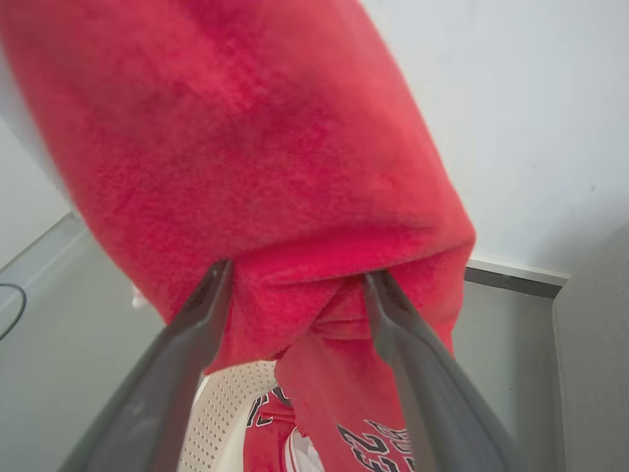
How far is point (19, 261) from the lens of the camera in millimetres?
761

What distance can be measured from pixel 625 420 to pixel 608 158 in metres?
0.37

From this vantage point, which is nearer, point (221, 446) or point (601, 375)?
point (601, 375)

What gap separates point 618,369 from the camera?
313mm

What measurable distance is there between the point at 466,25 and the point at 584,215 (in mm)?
360

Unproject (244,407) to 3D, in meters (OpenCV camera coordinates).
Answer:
(-0.121, 0.294, 0.522)

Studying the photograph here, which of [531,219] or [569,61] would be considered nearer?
[569,61]

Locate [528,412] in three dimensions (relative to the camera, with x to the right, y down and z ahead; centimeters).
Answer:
(34.0, 28.0, 48.2)

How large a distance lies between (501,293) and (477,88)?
0.41 metres

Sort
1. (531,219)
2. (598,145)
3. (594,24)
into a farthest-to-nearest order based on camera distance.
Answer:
(531,219)
(598,145)
(594,24)

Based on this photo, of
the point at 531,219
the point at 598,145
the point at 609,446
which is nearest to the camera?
the point at 609,446

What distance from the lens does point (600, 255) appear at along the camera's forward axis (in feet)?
1.40

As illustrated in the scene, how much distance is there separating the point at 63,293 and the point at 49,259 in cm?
14.8

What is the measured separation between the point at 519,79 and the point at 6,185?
102.0 cm

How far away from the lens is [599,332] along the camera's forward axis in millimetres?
366

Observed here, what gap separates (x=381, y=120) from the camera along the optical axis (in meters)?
0.09

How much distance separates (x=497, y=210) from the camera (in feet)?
1.92

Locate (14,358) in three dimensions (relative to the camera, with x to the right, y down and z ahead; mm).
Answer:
(-645, 260, 631)

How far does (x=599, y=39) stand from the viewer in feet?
1.32

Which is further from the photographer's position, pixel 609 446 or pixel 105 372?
pixel 105 372

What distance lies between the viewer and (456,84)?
1.618 ft

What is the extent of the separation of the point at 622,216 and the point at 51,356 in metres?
1.09

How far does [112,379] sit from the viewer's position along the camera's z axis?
1.910ft
